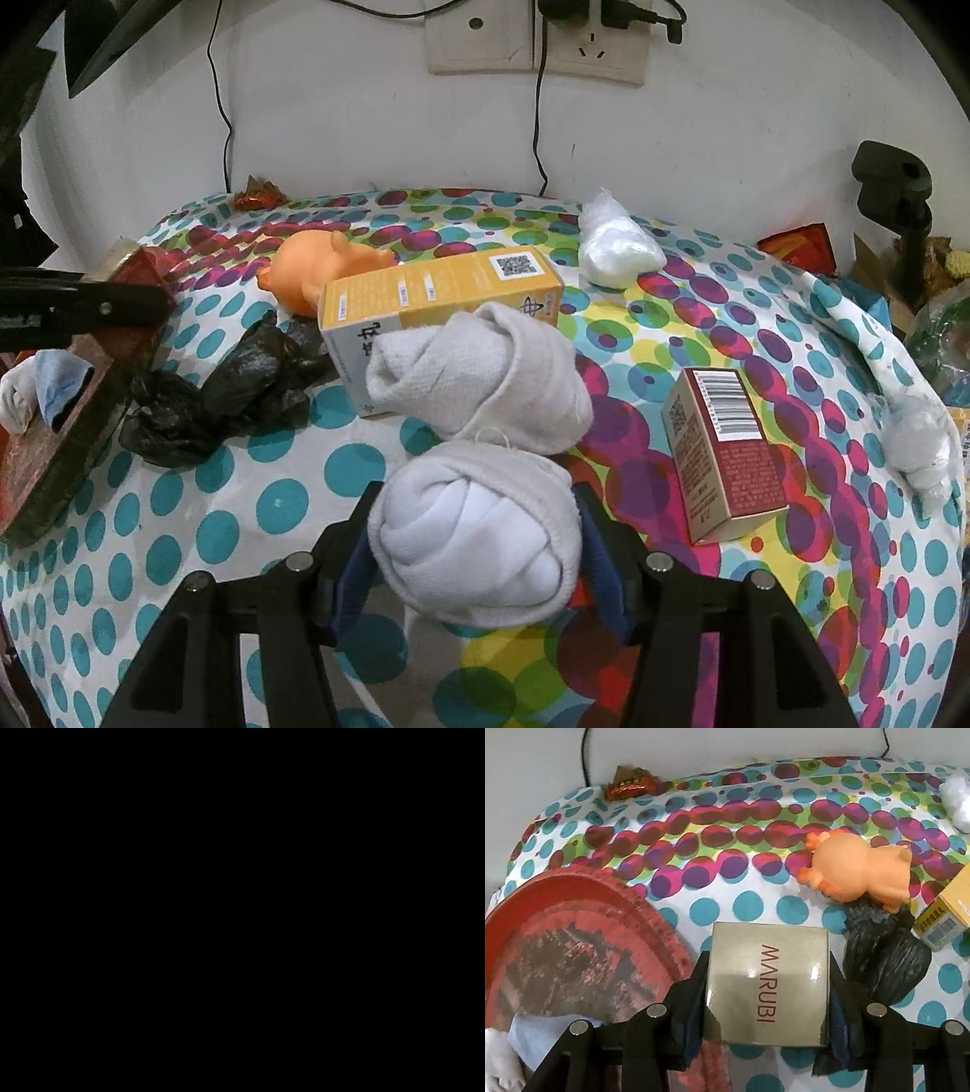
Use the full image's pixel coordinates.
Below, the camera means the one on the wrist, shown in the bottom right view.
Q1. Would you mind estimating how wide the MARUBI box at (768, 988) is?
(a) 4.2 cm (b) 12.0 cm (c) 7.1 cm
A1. (a)

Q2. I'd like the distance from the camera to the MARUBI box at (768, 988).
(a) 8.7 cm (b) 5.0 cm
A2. (a)

